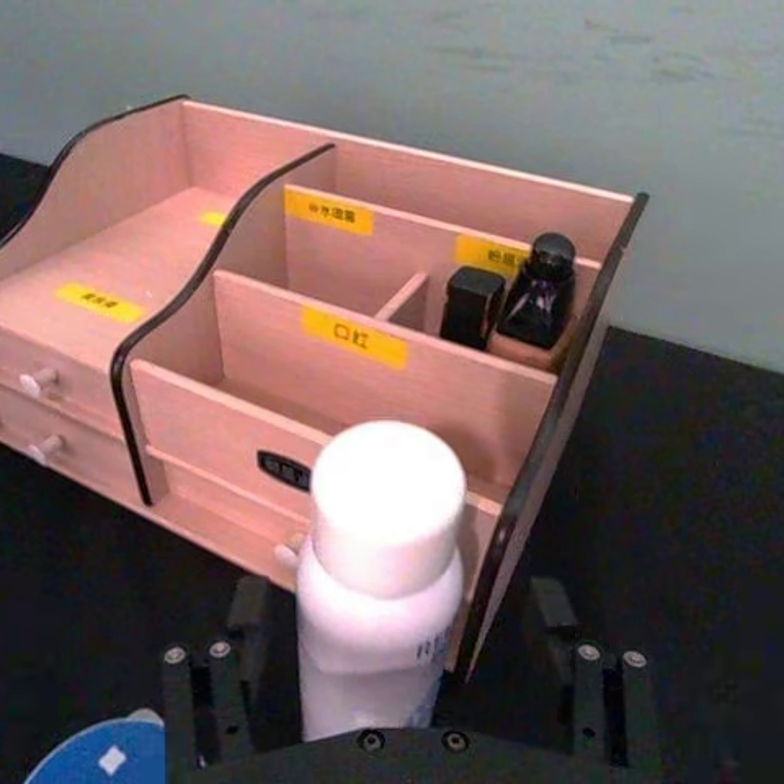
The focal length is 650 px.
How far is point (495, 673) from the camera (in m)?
0.260
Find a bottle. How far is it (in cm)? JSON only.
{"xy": [379, 562], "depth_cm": 13.9}
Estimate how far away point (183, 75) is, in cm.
52.1
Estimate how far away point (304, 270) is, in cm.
34.2
